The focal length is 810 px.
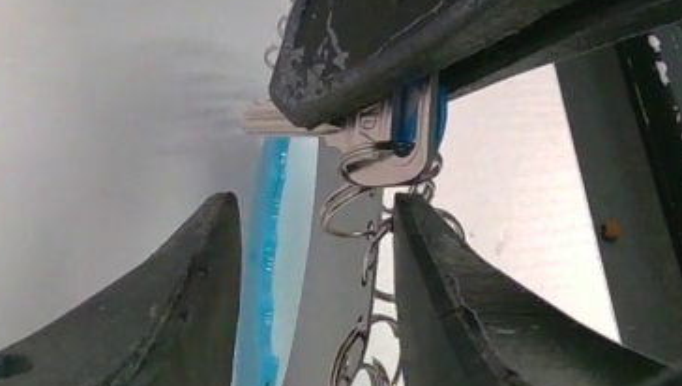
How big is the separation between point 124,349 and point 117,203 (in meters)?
0.22

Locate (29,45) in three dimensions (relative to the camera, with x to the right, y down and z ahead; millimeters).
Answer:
(-127, -60, 323)

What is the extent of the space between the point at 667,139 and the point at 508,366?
26.4cm

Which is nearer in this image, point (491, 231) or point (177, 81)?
point (491, 231)

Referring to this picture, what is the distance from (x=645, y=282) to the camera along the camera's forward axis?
0.30 m

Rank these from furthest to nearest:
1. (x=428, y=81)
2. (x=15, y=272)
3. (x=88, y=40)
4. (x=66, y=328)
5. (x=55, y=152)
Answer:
(x=88, y=40) > (x=55, y=152) > (x=15, y=272) > (x=428, y=81) > (x=66, y=328)

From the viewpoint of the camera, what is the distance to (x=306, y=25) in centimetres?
13.8

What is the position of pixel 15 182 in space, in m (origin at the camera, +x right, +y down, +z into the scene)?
(-0.120, -0.004, 0.296)

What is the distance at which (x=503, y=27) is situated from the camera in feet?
0.35

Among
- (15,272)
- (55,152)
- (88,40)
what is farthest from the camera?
(88,40)

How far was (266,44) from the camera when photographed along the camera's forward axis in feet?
1.06

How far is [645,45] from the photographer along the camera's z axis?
325 millimetres

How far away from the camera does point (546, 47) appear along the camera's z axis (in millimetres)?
116

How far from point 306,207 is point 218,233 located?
16.5cm

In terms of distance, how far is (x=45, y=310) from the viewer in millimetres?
276

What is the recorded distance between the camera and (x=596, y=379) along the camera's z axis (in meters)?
0.07

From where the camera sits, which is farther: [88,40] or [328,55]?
[88,40]

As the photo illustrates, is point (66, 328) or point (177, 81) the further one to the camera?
point (177, 81)

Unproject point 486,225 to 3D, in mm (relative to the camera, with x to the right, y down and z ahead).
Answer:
(51, 11, 289)

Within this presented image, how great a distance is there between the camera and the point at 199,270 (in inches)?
4.11

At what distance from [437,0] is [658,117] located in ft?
0.76

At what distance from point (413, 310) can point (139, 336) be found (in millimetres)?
43
